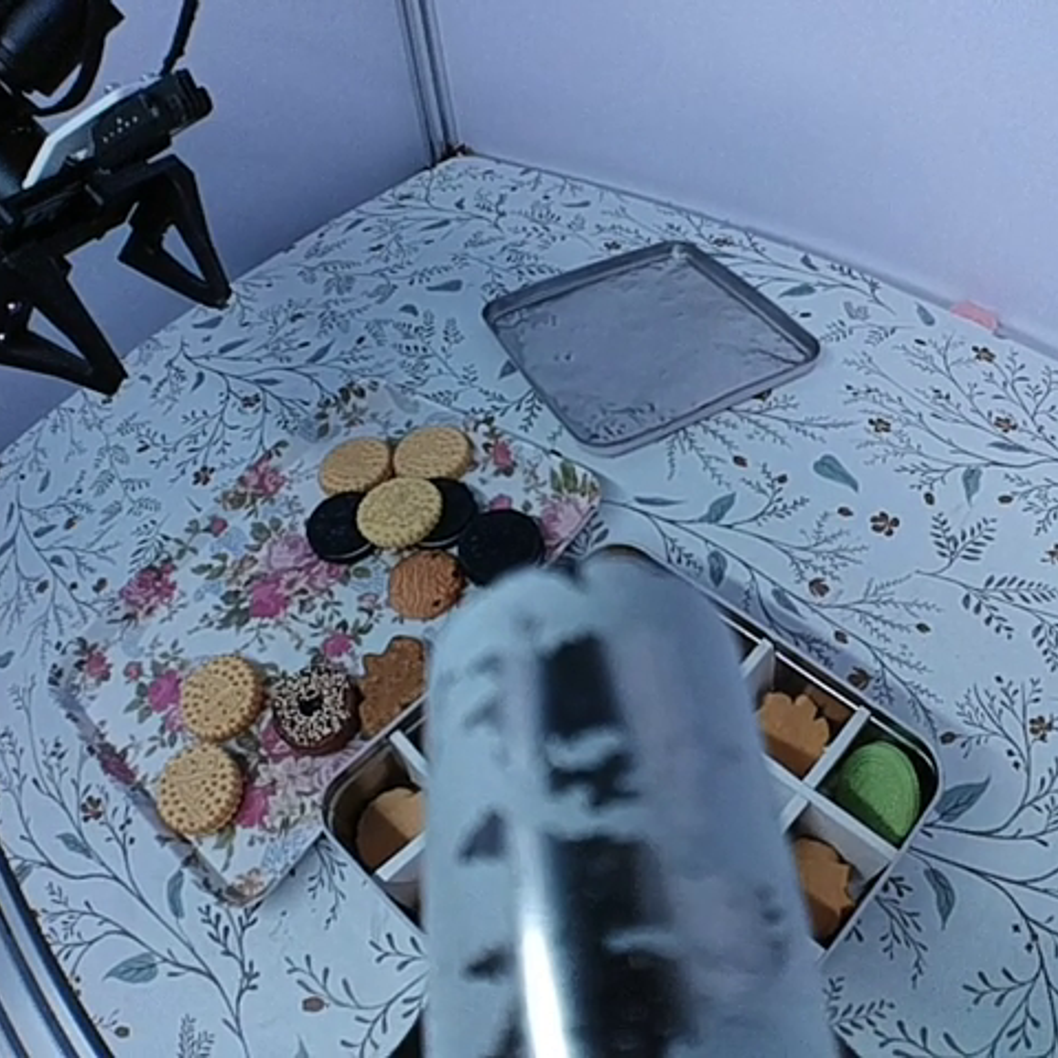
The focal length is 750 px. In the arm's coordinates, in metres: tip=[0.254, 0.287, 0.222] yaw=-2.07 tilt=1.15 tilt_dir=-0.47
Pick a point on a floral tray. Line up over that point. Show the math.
Floral tray: pixel (236, 585)
Going straight down, the gripper lands at: (656, 1009)
Error right in the picture ≈ -0.230 m
Error up in the picture ≈ 0.216 m
Picture right, in the arm's axes = (cos(yaw), sin(yaw)) = (cos(-2.07), sin(-2.07)) = (-0.479, -0.878)
Picture up, in the arm's axes = (-sin(yaw), cos(yaw)) = (0.878, -0.479)
Move = error right × picture right + error up × picture up = -0.230 × (-0.479, -0.878) + 0.216 × (0.878, -0.479) = (0.300, 0.098) m
Goal = tip + move = (0.254, 0.287) + (0.300, 0.098) = (0.554, 0.385) m
Distance to move = √(0.300² + 0.098²) = 0.316 m
Lined up before moving (within 0.02 m)? 0.316 ≥ 0.02, so no
